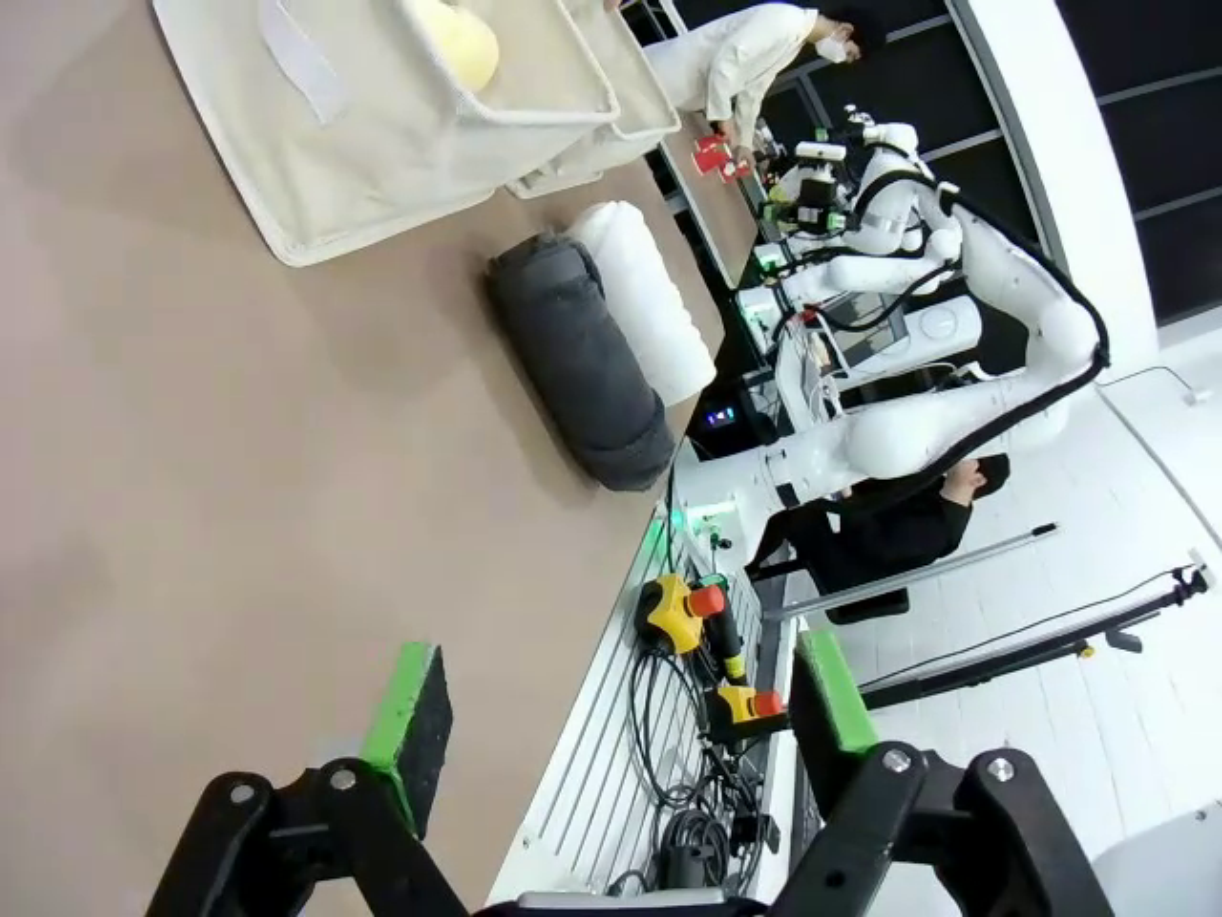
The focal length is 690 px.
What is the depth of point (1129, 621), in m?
0.616
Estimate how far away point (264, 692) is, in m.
0.250
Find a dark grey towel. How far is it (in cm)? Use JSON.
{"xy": [545, 281], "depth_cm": 47.4}
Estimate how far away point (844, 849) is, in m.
0.079
